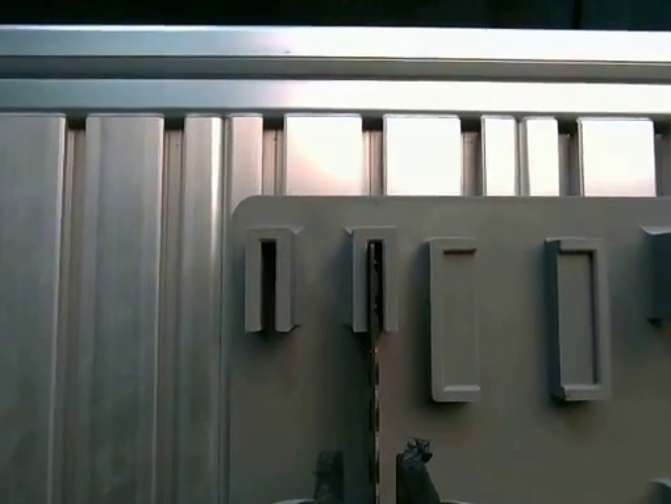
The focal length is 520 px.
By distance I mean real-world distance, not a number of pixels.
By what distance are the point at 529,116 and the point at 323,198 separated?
0.090 metres

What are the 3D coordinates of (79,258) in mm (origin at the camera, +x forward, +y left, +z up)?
(200, 99, -3)

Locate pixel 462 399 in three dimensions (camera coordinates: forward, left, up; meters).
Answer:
(0.185, -0.045, -0.052)

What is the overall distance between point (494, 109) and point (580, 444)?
0.438 feet

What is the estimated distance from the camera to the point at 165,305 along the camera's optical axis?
0.655 feet

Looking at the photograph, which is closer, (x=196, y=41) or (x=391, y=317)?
(x=391, y=317)

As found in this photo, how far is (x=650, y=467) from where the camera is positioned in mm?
198

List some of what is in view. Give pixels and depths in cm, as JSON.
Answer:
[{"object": "slotted grey fixture block", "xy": [359, 280], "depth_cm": 17.6}, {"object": "table", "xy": [326, 154], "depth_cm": 20.5}]

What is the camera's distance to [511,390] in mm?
197

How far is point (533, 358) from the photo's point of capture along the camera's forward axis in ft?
0.650

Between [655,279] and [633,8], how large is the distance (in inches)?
42.16

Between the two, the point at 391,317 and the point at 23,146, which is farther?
the point at 23,146

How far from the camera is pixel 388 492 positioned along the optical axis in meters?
0.192

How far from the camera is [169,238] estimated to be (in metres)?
0.202

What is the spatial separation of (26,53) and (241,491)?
18.9 cm

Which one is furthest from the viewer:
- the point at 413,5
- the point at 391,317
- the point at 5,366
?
the point at 413,5

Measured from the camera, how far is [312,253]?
0.198 metres

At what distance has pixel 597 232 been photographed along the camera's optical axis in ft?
0.662
